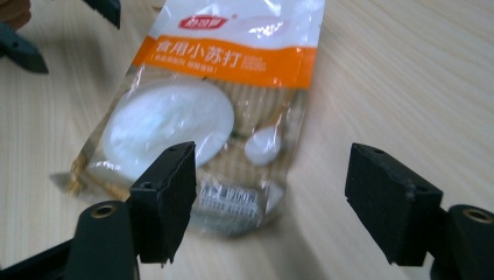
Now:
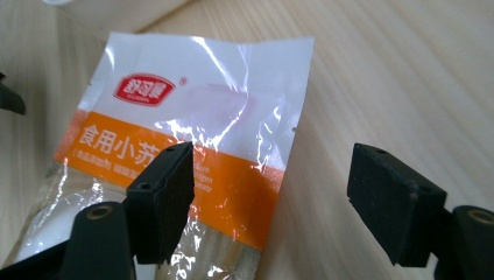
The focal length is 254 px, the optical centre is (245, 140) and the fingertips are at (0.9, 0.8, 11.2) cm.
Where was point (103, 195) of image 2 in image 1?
[178, 82]
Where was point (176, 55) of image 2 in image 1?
[226, 3]
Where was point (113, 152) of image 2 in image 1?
[186, 54]
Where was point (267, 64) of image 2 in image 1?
[295, 0]
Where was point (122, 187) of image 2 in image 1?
[196, 76]
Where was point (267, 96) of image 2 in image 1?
[298, 15]
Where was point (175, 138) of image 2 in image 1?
[235, 43]
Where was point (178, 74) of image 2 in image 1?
[230, 12]
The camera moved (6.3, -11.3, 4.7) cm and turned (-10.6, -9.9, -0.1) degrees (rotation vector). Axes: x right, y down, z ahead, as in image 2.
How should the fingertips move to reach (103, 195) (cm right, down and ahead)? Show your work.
Match in image 1: (178, 82)
Lens distortion: small
Corrected for the turn = (178, 82) rotated by (10.6, 9.9, 0.1) degrees = (221, 32)
Shift in y = 32 - 195 = -163 px
Pixels from centre = 32 - 140 = -108 px
Depth = (focal length * move down - pixels from centre * move ahead) / shift = (254 * (-11.3) - (-108) * 4.7) / (-163) = (-2870.2 - (-507.6)) / (-163) = -2362.6 / (-163) = 14.5 cm
Right of the camera = (x - centre x) * depth / focal length = (103 - 245) * 14.5 / 254 = -8.1 cm
Down from the camera = (y - centre y) * depth / focal length = (195 - 140) * 14.5 / 254 = 3.1 cm
Offset = (right, down, depth) - fingertips = (-8.1, 3.1, 14.5) - (0.9, 0.8, 11.2) = (-9.0, 2.3, 3.3) cm
Is that point where the fingertips would close? no
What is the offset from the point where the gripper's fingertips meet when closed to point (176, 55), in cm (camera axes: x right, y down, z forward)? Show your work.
Match in image 1: (226, 3)
Lens distortion: small
Corrected for the turn = (226, 3) rotated by (10.6, 9.9, 0.1) degrees = (271, -66)
Shift in y = -66 - 55 = -121 px
Pixels from centre = -66 - 140 = -206 px
Depth = (focal length * move down - pixels from centre * move ahead) / shift = (254 * (-11.3) - (-206) * 4.7) / (-121) = (-2870.2 - (-968.2)) / (-121) = -1902 / (-121) = 15.7 cm
Right of the camera = (x - centre x) * depth / focal length = (176 - 245) * 15.7 / 254 = -4.3 cm
Down from the camera = (y - centre y) * depth / focal length = (55 - 140) * 15.7 / 254 = -5.3 cm
Offset = (right, down, depth) - fingertips = (-4.3, -5.3, 15.7) - (0.9, 0.8, 11.2) = (-5.2, -6.1, 4.5) cm
Is that point where the fingertips would close? no
